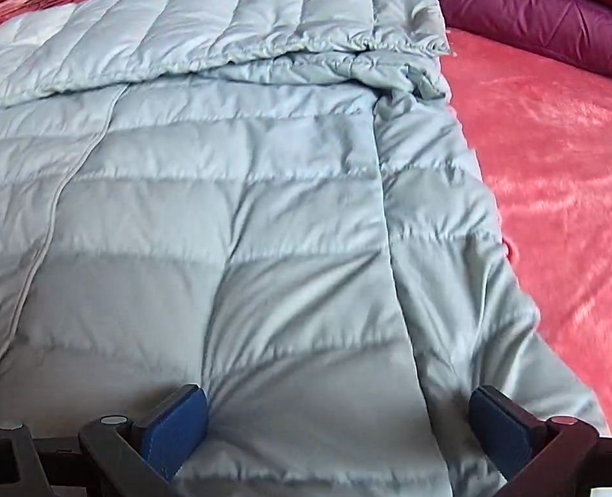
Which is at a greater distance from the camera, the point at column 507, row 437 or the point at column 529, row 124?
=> The point at column 529, row 124.
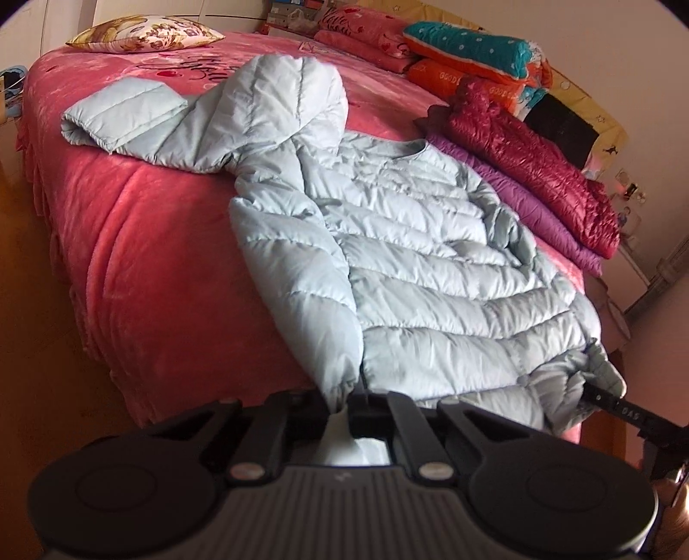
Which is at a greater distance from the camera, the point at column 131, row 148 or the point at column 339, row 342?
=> The point at column 131, row 148.
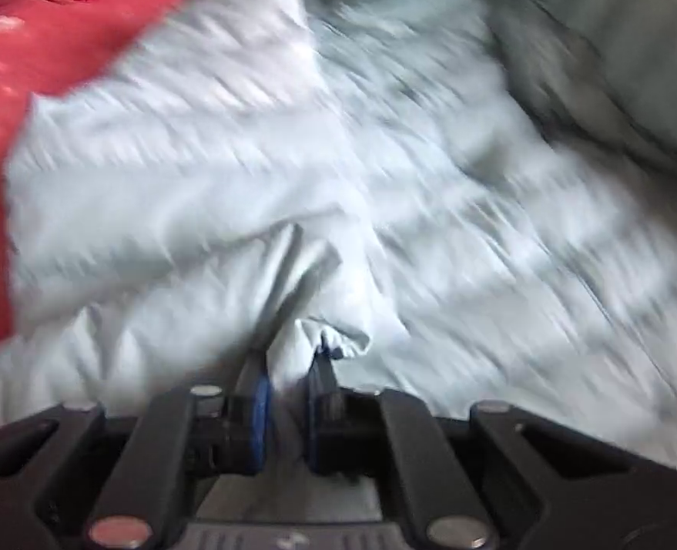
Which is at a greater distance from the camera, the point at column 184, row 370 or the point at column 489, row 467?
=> The point at column 184, row 370.
